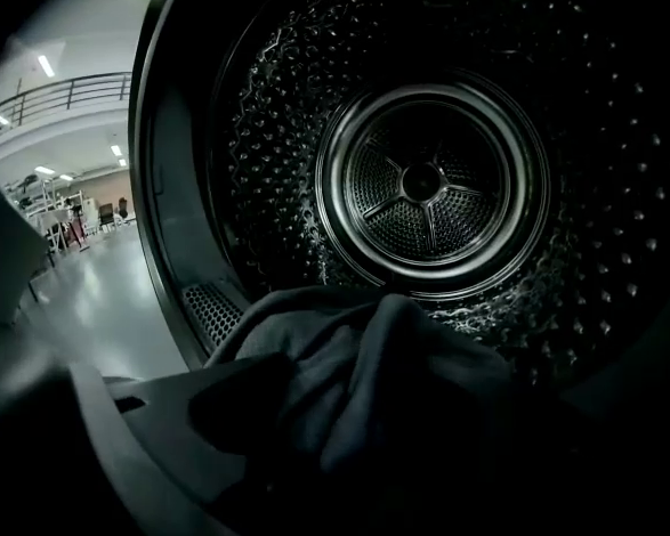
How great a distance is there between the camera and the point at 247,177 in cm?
31.3

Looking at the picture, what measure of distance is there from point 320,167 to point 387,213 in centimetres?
23.3

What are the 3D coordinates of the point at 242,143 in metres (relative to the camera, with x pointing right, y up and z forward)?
(-0.182, 0.250, 0.272)

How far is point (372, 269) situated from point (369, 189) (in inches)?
9.09

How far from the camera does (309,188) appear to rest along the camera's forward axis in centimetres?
47.3

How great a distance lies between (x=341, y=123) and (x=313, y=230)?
1.025 ft

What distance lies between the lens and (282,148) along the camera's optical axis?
0.354 metres

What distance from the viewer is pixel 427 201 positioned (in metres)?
0.380

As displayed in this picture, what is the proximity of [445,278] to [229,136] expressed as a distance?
564 millimetres

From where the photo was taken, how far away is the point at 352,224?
507mm

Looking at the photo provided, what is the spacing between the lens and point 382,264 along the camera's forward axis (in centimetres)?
48.7

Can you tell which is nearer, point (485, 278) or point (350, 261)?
point (485, 278)

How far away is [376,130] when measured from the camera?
0.380m

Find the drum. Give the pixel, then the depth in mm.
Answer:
[429, 186], 364 mm

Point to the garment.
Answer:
(365, 364)

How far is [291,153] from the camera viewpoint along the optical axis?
38.0cm

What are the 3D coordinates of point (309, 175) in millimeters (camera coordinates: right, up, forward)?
(-71, 267, 454)

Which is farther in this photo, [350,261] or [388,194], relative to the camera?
[350,261]
